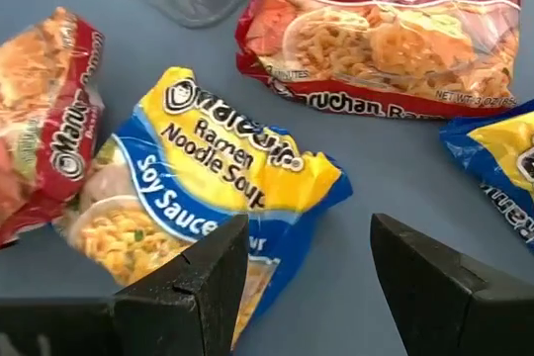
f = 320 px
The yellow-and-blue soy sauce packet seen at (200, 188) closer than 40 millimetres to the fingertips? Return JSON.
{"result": false}

